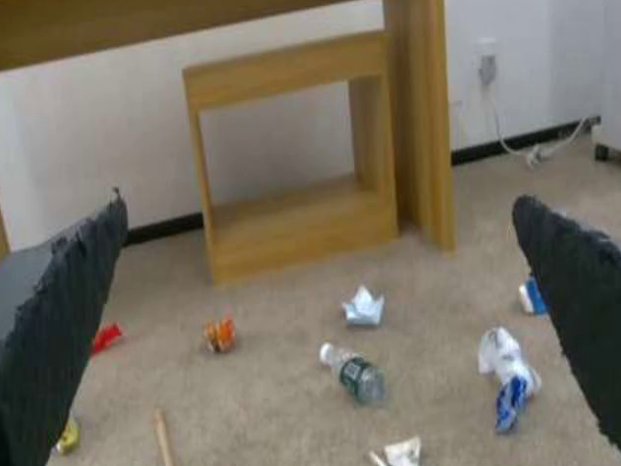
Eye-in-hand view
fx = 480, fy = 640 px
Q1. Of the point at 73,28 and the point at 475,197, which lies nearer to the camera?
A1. Going with the point at 73,28.

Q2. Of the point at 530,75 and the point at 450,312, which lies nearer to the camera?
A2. Going with the point at 450,312.

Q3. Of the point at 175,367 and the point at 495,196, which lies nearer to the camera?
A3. Going with the point at 175,367.

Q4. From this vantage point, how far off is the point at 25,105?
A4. I'd estimate 5.4 feet.

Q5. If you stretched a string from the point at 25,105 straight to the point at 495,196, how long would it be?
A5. Roughly 5.5 feet.

